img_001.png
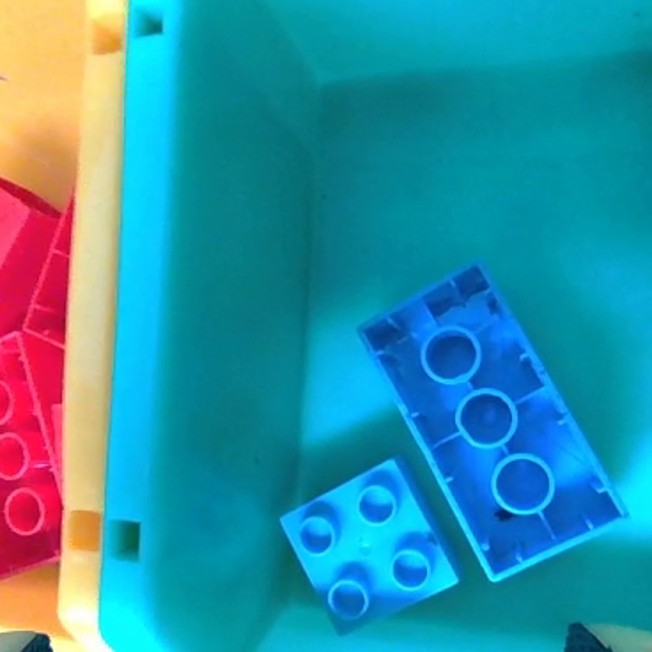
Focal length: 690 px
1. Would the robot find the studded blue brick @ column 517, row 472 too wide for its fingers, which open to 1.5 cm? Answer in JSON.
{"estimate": true}
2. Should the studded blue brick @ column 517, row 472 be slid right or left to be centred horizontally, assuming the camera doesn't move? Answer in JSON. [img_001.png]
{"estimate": "left"}
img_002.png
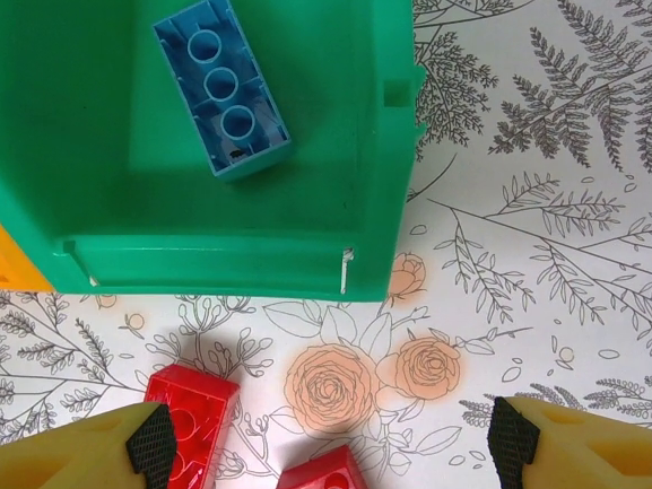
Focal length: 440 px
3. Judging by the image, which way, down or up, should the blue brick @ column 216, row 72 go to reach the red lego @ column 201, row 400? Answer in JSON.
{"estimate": "down"}
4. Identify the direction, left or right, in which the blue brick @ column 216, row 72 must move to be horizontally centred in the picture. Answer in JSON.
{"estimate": "right"}
